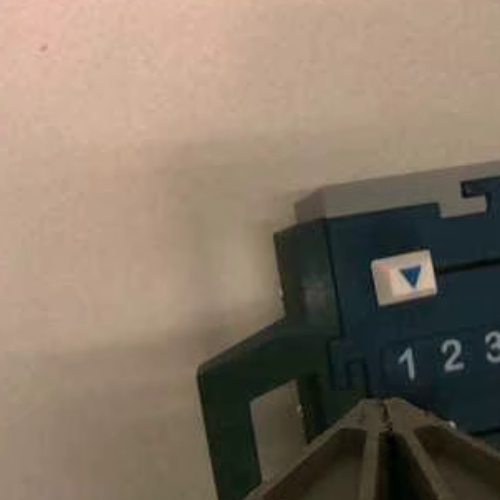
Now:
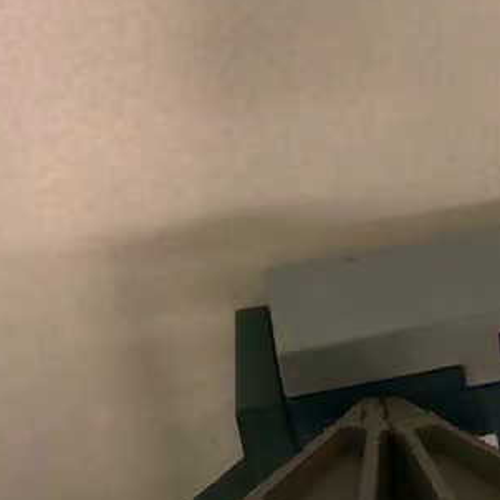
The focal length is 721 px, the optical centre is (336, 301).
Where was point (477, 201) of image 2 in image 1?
[445, 167]
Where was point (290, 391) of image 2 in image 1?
[329, 213]
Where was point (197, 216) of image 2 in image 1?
[245, 170]
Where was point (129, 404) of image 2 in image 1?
[188, 313]
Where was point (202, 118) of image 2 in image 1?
[252, 102]
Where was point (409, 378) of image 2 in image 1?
[404, 208]
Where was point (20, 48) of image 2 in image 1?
[130, 51]
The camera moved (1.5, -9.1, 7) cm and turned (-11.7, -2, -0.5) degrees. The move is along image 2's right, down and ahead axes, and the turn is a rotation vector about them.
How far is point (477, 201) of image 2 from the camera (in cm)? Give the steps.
Match in image 1: (445, 167)
Lens distortion: small
With the camera's turn undone = (445, 167) rotated by (11.7, 2, 0.5) degrees = (481, 6)
Parallax in y = 6 - 201 = -195 px
Pixels from centre = 6 - 301 = -295 px
Depth = (focal length · move down - pixels from centre · move ahead) / parallax = (721 · (-9.1) - (-295) · 7) / (-195) = (-6561.1 - (-2065)) / (-195) = -4496.1 / (-195) = 23.1 cm
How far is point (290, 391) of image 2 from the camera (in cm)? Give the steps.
Match in image 1: (329, 213)
Lens distortion: small
With the camera's turn undone = (329, 213) rotated by (11.7, 2, 0.5) degrees = (356, 58)
Parallax in y = 58 - 391 = -333 px
Pixels from centre = 58 - 301 = -243 px
Depth = (focal length · move down - pixels from centre · move ahead) / parallax = (721 · (-9.1) - (-243) · 7) / (-333) = (-6561.1 - (-1701)) / (-333) = -4860.1 / (-333) = 14.6 cm
